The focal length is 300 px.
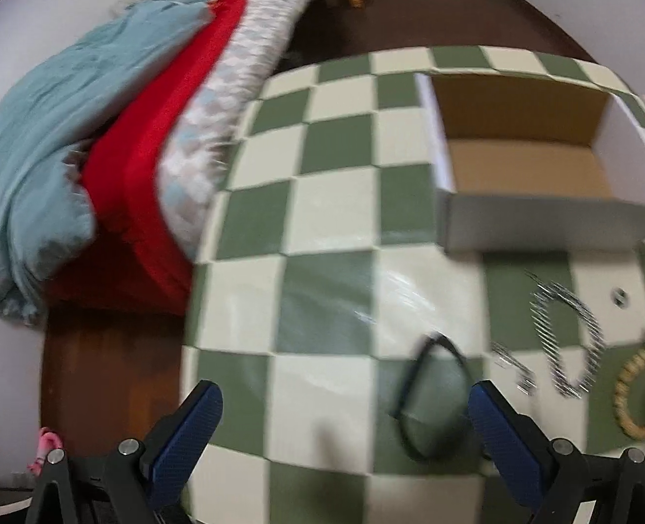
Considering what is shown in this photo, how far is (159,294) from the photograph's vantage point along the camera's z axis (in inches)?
19.01

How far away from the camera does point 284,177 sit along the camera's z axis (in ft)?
0.909

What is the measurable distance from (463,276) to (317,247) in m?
0.110

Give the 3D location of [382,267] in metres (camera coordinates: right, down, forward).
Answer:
(0.042, 0.004, 0.209)

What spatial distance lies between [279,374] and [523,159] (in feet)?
0.859

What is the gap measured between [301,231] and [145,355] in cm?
83.9

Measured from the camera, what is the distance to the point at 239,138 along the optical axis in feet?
1.089

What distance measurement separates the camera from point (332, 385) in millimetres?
187

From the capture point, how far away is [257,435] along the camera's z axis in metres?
0.188

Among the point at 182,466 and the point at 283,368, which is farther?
the point at 283,368

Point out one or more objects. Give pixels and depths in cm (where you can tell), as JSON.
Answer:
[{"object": "black band", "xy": [433, 398]}, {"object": "open white cardboard box", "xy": [539, 173], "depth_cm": 19.6}, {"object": "silver chain", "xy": [567, 339]}]

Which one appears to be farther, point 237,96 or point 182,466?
point 237,96

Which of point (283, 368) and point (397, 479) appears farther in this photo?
point (283, 368)

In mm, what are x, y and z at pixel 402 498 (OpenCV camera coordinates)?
(48, 147, 141)

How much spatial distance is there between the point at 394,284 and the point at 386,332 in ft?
0.111

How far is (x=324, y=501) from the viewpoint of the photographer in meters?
0.154

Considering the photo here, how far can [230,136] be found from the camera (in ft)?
1.273

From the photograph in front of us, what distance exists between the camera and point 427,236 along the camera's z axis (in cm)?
20.8
